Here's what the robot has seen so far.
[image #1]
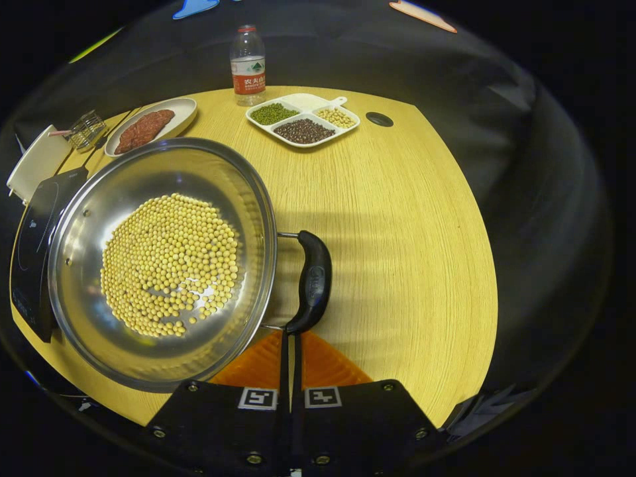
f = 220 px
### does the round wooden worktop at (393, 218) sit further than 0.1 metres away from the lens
Yep.

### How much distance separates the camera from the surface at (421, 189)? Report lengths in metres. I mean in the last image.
0.26 metres.

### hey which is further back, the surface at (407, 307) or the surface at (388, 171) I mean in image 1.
The surface at (388, 171).

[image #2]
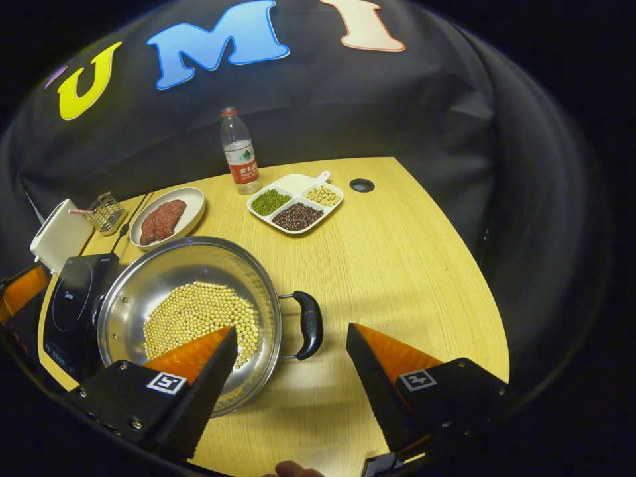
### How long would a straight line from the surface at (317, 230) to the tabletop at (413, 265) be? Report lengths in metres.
0.16 metres.

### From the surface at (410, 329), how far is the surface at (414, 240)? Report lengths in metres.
0.16 metres.

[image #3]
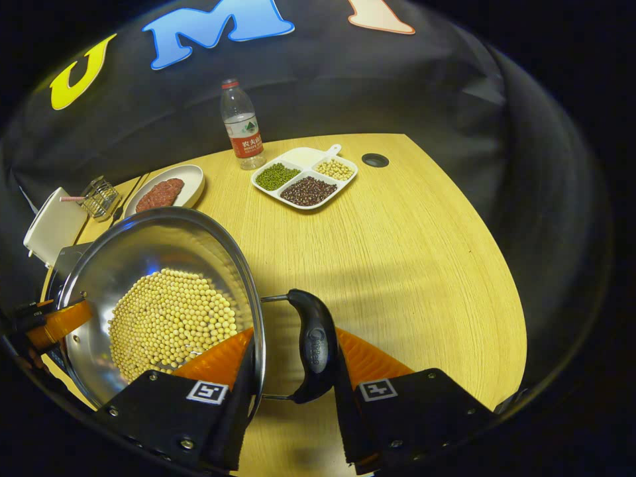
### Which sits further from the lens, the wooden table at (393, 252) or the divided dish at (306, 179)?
The divided dish.

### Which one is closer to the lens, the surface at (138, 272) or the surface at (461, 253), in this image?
The surface at (138, 272).

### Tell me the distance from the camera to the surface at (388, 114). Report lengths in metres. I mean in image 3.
0.42 metres.

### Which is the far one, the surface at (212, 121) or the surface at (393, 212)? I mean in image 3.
The surface at (212, 121).

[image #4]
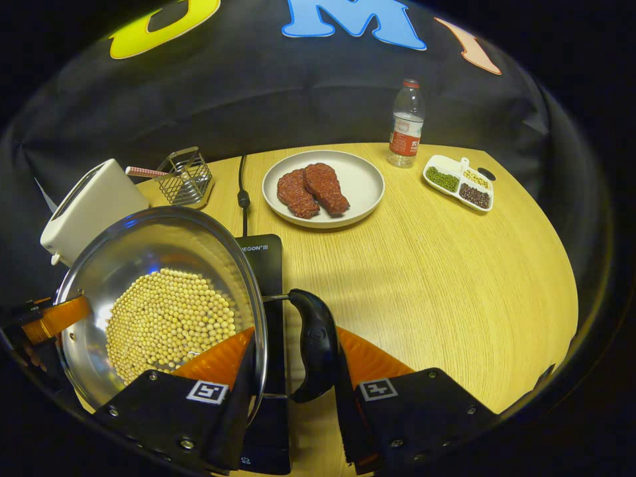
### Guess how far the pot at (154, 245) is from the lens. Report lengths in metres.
0.19 metres.

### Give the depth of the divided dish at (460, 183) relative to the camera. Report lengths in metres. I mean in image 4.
0.35 metres.

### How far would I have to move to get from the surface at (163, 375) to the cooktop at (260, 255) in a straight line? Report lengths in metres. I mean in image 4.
0.18 metres.

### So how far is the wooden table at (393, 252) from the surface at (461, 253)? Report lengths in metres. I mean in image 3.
0.10 metres.

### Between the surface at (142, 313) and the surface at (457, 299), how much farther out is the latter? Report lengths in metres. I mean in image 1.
0.05 metres.

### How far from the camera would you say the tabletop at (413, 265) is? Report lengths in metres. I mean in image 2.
0.28 metres.

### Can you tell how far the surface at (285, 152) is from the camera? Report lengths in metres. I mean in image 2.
0.51 metres.

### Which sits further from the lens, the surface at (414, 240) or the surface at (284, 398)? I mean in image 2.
The surface at (414, 240).

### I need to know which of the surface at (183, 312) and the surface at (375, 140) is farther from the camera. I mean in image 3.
The surface at (375, 140).

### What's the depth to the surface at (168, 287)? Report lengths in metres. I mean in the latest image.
0.19 metres.

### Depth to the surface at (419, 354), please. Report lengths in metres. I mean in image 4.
0.19 metres.

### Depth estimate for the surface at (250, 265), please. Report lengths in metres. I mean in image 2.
0.24 metres.

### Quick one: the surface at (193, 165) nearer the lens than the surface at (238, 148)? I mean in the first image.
Yep.

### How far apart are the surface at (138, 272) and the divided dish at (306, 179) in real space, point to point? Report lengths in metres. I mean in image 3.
0.30 metres.

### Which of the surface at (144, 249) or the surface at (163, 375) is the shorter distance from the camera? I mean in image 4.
The surface at (163, 375).

